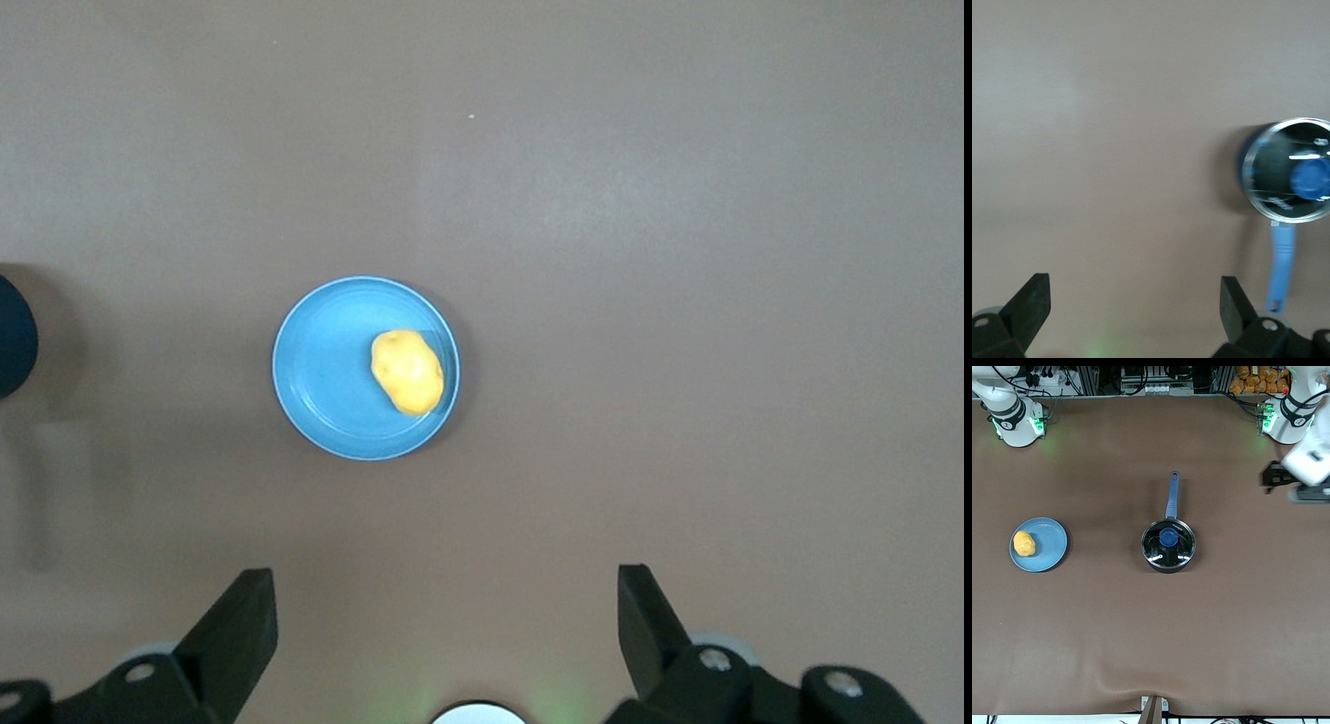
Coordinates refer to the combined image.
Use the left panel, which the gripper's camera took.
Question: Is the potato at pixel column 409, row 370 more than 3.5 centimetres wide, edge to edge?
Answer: yes

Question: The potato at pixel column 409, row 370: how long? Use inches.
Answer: 3.7 inches

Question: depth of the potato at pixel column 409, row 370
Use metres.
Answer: 0.590 metres

